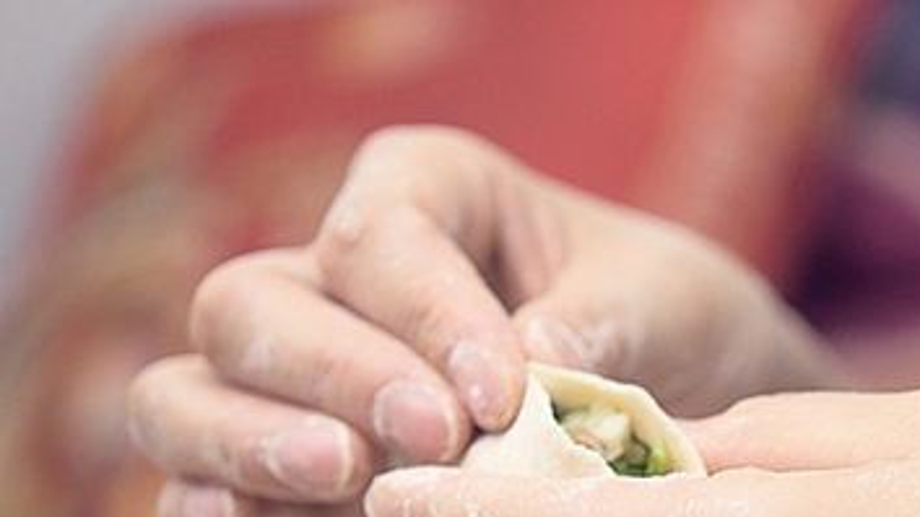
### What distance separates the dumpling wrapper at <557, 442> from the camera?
0.628 metres.

